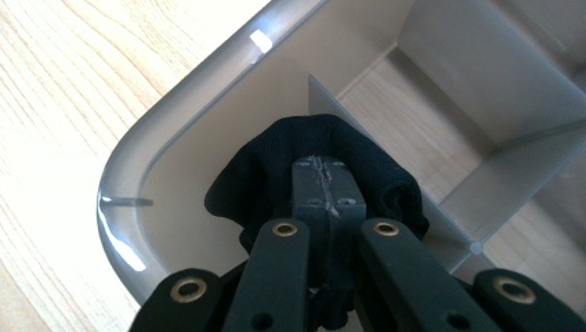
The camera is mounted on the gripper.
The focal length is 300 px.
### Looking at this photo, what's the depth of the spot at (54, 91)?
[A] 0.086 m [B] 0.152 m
B

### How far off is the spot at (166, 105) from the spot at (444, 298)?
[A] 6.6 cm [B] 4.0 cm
A

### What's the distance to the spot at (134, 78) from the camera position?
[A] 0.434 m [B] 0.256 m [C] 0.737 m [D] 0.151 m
D

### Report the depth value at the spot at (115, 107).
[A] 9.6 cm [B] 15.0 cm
B

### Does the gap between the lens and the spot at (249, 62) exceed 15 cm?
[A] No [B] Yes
A

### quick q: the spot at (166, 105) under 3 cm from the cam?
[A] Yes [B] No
B

